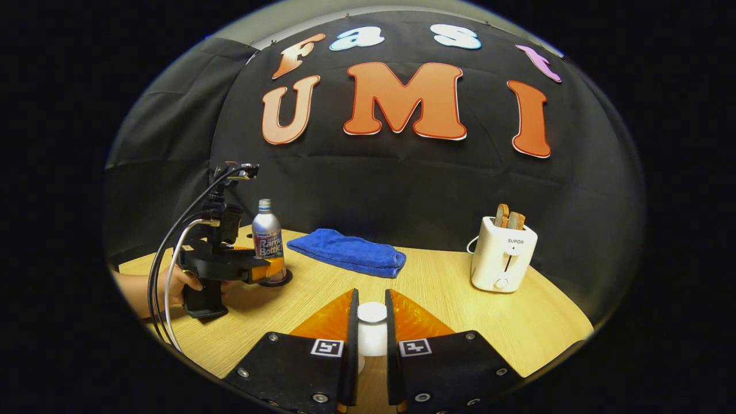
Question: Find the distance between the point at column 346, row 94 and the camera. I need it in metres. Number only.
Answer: 0.468

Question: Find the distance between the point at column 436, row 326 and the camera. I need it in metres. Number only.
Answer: 0.084

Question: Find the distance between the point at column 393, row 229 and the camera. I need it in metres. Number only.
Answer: 0.565

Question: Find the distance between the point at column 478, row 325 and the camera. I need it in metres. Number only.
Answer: 0.211

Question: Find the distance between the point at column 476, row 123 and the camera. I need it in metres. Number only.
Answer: 0.390

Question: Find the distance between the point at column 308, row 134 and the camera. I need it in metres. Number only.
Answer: 0.535

